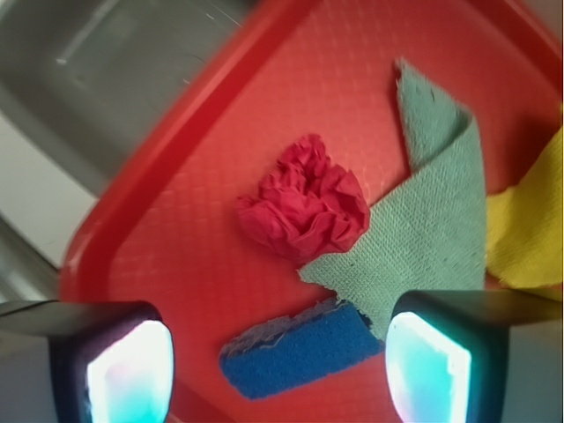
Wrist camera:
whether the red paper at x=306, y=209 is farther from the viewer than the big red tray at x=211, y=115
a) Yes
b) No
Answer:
b
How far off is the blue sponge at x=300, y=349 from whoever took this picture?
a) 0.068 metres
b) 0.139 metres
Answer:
b
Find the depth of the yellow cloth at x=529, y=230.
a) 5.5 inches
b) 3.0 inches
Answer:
a
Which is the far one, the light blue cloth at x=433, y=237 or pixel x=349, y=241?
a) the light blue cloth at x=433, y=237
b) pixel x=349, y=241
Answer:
a
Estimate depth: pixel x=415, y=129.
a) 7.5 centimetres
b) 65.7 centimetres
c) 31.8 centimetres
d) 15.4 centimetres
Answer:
d
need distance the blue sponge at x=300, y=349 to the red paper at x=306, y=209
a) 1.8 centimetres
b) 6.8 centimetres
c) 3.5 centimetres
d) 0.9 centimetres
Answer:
b
